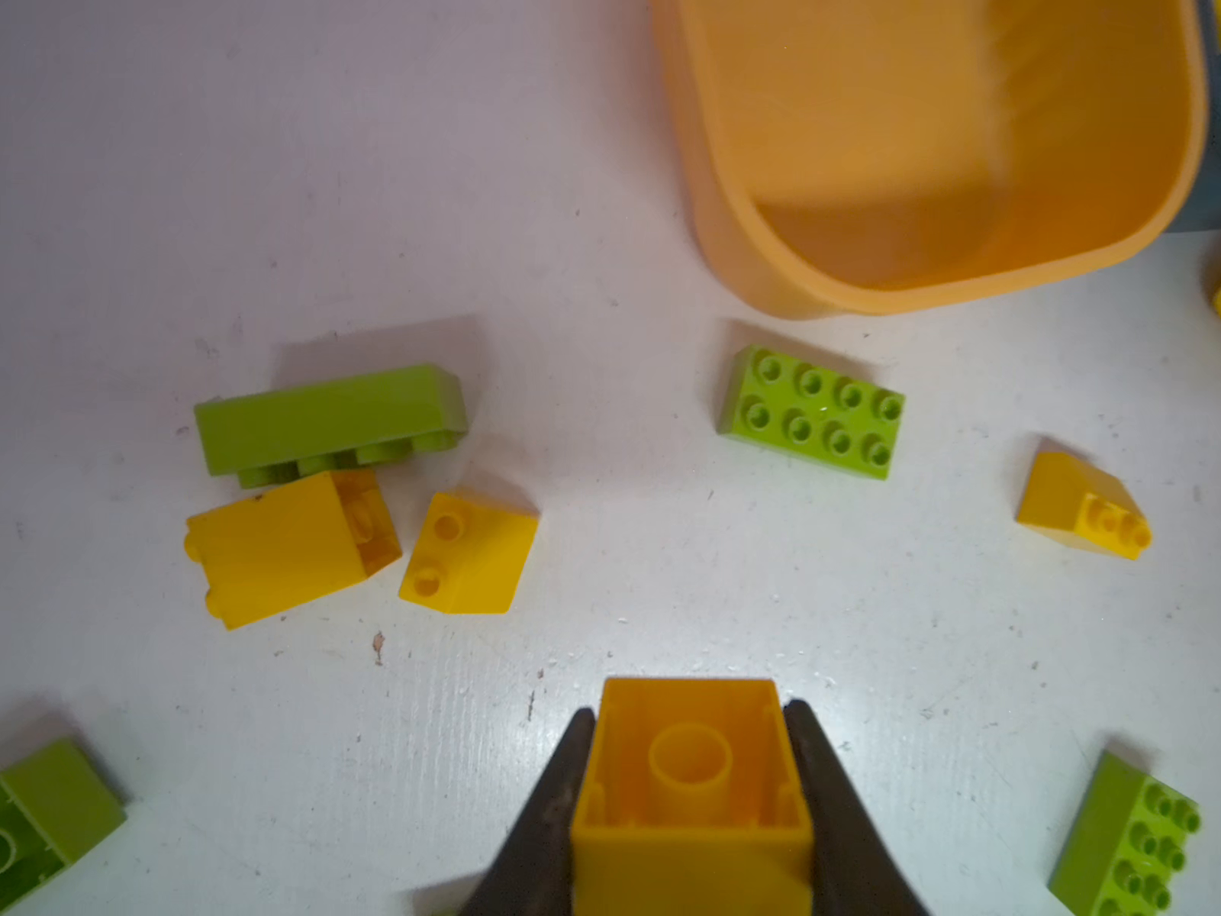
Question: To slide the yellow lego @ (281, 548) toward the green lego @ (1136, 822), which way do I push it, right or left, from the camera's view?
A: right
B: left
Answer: A

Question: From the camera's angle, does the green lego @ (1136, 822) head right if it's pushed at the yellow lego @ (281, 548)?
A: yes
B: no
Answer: B

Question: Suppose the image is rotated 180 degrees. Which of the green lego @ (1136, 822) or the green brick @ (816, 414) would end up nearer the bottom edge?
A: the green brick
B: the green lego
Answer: A

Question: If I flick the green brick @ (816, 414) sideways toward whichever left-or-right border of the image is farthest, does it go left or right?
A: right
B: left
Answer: B

